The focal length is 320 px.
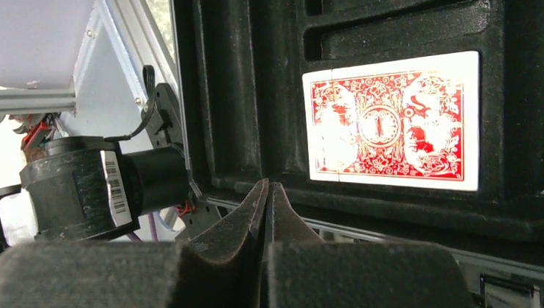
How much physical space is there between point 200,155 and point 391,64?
0.544 ft

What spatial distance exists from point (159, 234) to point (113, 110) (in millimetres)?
191

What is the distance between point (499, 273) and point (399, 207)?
4.9 cm

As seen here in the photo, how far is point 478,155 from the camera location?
0.474 feet

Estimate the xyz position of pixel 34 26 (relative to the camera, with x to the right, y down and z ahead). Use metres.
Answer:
(-0.334, -0.180, 0.450)

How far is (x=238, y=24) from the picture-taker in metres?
0.25

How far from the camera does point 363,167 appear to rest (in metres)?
0.18

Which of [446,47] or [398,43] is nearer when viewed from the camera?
[446,47]

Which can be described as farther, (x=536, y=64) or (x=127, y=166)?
(x=127, y=166)

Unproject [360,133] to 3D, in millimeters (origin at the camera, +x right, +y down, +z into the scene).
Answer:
(50, -12, 180)

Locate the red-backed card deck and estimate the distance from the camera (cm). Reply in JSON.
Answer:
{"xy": [394, 123], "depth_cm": 16.6}

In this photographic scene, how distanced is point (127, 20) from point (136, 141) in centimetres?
15.3

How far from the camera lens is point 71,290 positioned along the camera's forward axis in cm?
3.1

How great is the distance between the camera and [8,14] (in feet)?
1.37

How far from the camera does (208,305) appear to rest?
0.150ft

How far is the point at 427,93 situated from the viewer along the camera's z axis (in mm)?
153

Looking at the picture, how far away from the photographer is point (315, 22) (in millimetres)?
195

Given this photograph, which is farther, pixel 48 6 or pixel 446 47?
pixel 48 6
